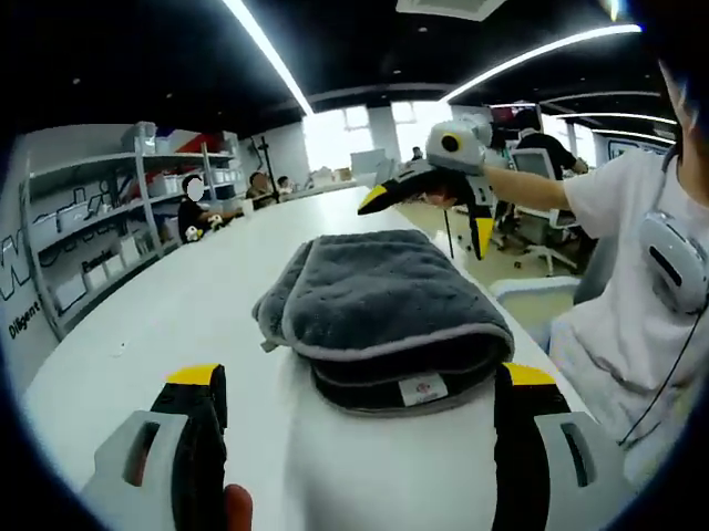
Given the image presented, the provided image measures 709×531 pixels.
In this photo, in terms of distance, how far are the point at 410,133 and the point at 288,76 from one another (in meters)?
3.884

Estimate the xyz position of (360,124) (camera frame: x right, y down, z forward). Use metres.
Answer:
(0.045, -3.637, 5.278)

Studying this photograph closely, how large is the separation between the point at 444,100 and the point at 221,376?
6859mm

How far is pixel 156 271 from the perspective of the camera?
683 millimetres

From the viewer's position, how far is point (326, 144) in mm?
5424

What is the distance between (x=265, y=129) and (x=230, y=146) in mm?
1518

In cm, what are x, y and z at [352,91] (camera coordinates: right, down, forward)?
(-13.8, -401.1, 432.0)

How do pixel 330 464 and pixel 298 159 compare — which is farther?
pixel 298 159

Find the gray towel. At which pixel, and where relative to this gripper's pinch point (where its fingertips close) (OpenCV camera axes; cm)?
[382, 315], offset (1.8, -1.8, 2.3)

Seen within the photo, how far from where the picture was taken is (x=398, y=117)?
205.74 inches

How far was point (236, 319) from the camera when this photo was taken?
292 millimetres

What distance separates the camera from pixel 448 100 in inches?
190.72

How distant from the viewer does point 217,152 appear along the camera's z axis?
154.37 inches

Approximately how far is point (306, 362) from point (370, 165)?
582.7 centimetres

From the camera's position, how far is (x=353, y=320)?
0.479 ft

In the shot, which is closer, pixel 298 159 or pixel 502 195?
pixel 502 195

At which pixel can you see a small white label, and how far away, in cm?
[419, 389], 13.6 cm

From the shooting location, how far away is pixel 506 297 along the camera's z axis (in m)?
0.443

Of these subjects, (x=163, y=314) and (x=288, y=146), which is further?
(x=288, y=146)

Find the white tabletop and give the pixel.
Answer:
(144, 332)
